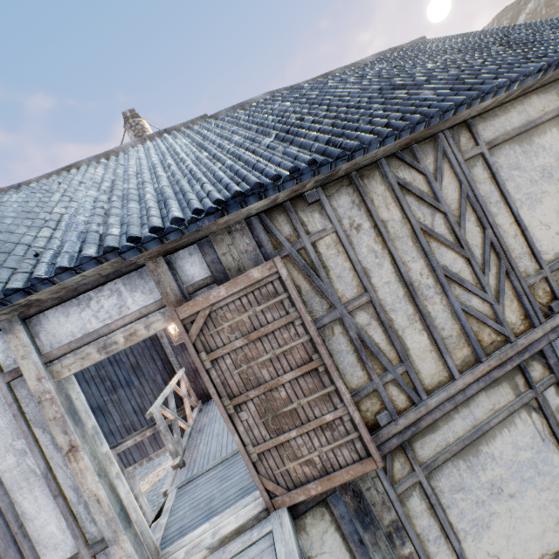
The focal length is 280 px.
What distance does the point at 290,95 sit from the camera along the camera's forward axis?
554cm

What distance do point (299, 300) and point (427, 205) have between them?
6.93 ft

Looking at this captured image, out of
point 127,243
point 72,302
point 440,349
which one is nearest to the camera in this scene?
point 127,243

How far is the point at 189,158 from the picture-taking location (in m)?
3.90

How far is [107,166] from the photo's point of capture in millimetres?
4789

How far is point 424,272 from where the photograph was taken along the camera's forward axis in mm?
3334

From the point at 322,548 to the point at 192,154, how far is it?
4917 millimetres

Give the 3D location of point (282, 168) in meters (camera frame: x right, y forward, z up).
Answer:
(0.03, 2.61, 1.04)

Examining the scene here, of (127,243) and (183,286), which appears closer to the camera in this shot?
(127,243)

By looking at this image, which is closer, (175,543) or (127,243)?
(127,243)

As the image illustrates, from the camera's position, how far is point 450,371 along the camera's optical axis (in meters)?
3.26

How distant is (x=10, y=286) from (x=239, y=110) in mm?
5600

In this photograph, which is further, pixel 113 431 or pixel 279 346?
pixel 113 431

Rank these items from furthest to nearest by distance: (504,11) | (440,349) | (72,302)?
(504,11), (440,349), (72,302)

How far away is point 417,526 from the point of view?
3.06 meters

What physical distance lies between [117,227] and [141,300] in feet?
2.45

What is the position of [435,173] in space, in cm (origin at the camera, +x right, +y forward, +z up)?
(193, 347, 132)

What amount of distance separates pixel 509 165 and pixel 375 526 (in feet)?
15.1

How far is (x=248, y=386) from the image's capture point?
270 centimetres

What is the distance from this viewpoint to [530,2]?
67688 mm

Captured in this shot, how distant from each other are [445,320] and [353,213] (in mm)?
1672

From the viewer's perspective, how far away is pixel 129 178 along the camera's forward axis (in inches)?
145

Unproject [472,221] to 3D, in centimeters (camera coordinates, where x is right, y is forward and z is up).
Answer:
(242, 350, 73)
